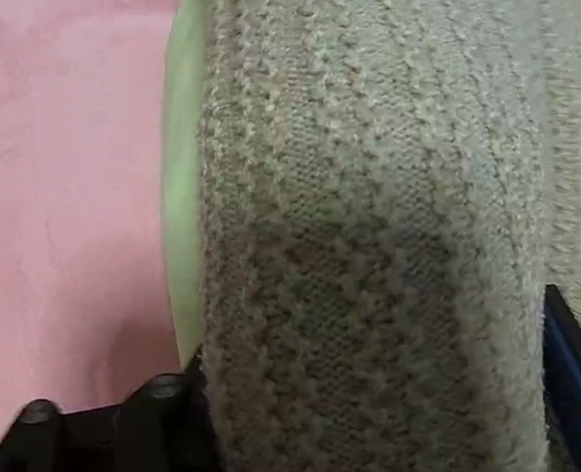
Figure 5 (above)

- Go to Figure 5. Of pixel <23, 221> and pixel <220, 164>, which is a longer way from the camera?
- pixel <23, 221>
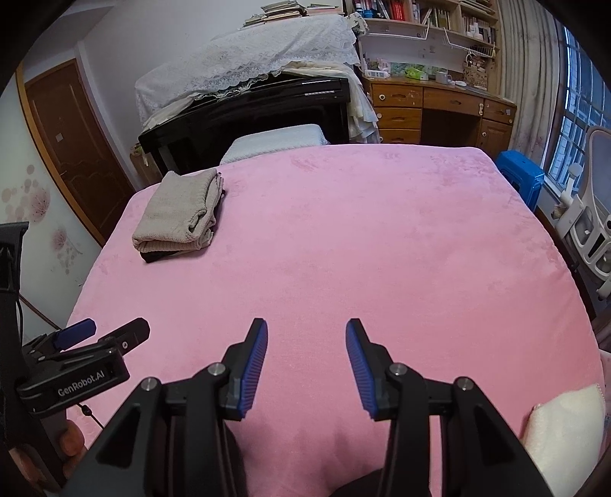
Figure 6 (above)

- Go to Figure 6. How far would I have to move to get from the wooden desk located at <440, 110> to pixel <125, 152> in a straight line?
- 301.7 cm
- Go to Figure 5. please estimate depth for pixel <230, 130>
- 8.3 cm
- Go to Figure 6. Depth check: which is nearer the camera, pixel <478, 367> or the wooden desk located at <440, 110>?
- pixel <478, 367>
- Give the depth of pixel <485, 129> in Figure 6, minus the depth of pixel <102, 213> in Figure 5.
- 91.2 cm
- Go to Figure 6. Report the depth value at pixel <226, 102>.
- 116.5 cm
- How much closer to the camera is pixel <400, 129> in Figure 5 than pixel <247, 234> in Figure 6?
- 46.6 cm
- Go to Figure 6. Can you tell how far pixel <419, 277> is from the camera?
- 45.0 cm
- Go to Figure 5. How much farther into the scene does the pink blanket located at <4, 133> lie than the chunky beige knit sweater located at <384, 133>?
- 18.1 cm
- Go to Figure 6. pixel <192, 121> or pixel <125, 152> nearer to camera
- pixel <192, 121>
